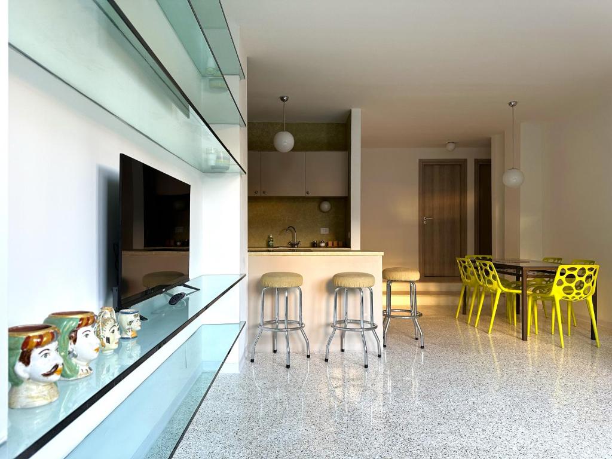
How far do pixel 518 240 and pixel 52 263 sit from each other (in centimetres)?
709

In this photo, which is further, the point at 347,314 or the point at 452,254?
the point at 452,254

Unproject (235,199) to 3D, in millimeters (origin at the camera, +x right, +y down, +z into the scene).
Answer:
(-569, -242, 3717)

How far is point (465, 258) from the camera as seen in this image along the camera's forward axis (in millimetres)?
6258

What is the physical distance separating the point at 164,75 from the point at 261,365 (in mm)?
3232

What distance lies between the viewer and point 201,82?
2602 millimetres

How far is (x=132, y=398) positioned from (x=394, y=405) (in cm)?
191

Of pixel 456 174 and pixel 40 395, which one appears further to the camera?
pixel 456 174

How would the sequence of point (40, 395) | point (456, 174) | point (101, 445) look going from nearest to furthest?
1. point (40, 395)
2. point (101, 445)
3. point (456, 174)

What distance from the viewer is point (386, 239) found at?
9.30 meters

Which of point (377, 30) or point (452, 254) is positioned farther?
point (452, 254)

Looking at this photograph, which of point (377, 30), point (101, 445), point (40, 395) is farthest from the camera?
point (377, 30)

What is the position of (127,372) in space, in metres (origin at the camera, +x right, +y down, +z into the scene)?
(-0.40, 0.32, 1.05)

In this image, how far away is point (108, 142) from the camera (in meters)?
1.90

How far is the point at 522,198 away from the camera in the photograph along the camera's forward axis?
719 cm

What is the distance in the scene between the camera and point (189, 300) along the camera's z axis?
85.4 inches

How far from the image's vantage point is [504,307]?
24.2ft

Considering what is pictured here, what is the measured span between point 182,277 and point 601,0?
348 cm

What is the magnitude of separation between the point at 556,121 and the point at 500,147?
1.16 meters

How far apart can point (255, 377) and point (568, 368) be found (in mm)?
2680

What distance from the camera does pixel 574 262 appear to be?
220 inches

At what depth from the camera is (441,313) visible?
677 cm

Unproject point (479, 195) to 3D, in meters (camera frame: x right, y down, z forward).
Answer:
(3.47, -0.69, 9.29)
